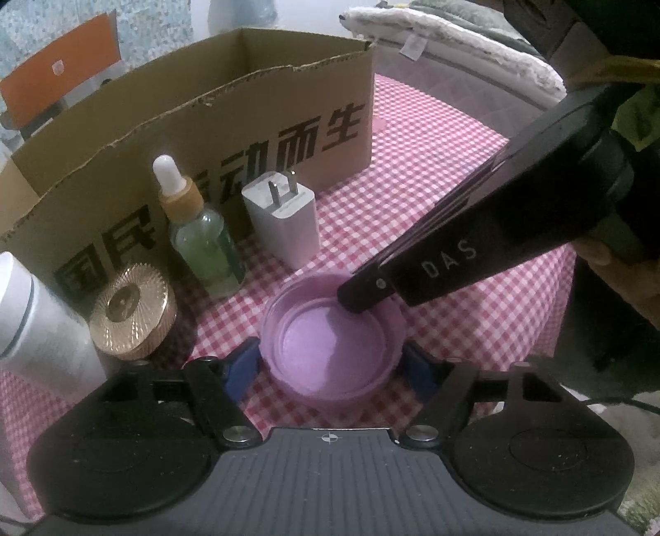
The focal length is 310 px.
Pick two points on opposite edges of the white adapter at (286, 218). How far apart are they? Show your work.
True size ≈ 5.8 cm
Endpoints: (269, 172), (304, 264)
Size in pixels = √((304 - 269)² + (264 - 172)²) = 98 px
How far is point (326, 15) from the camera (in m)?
1.459
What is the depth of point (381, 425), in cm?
12.8
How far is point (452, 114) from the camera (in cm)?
29.7
